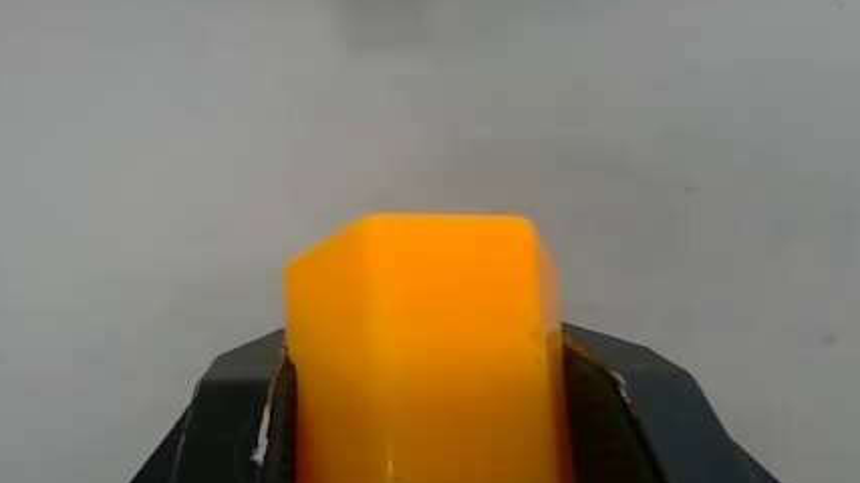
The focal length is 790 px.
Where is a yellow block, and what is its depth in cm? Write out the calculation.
Pixel: (423, 318)
Edges: (297, 375), (558, 357)
Apparent span = √((558 - 297)² + (375 - 357)²) = 262 px
Real span ≈ 2.7 cm
Depth = focal length × real span / apparent span = 790 × 2.7 / 262 = 8.1 cm
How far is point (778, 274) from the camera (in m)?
0.108
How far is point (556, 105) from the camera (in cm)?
11.6
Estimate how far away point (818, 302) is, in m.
0.107
